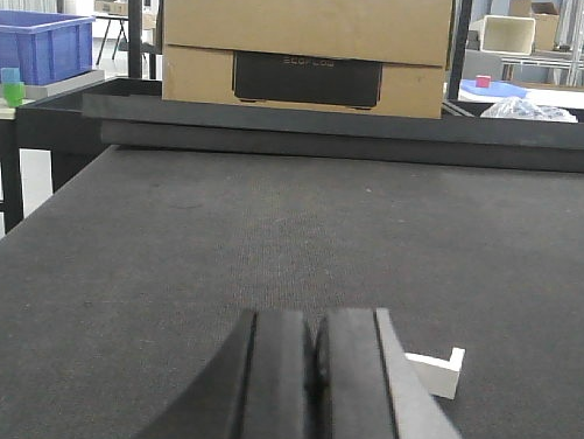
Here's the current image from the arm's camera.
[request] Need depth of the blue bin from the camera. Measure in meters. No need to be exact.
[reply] 1.39
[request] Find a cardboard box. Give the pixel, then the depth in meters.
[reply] (307, 40), 0.90 m
